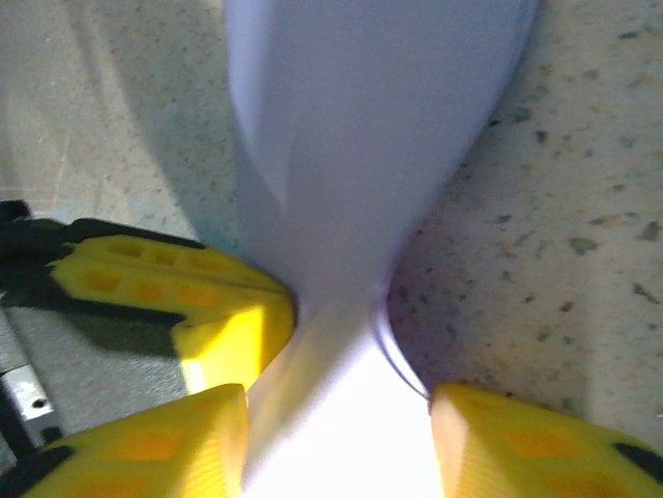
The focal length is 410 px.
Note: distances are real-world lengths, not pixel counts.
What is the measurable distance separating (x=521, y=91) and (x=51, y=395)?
0.120 metres

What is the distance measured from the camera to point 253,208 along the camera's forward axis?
138mm

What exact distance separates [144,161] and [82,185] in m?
0.103

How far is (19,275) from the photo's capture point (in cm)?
9.9

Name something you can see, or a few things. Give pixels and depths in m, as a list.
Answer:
- curled sheet (352,135): 0.103 m

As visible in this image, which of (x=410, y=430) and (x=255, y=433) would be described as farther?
(x=255, y=433)

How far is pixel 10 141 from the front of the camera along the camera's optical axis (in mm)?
418

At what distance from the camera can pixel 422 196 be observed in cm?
9.3

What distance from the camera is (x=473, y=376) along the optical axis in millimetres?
89

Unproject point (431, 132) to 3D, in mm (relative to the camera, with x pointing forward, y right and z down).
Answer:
(88, 21, -26)

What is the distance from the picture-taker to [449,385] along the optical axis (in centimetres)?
8.5

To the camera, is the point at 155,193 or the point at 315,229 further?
the point at 155,193

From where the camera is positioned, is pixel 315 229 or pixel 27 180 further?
pixel 27 180

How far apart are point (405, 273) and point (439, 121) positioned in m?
0.035

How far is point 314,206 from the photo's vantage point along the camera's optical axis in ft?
0.381

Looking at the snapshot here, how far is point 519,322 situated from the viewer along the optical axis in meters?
0.081

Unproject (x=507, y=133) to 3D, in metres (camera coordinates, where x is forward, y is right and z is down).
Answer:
(0.079, 0.034, -0.023)

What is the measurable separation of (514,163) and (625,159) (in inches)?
0.71
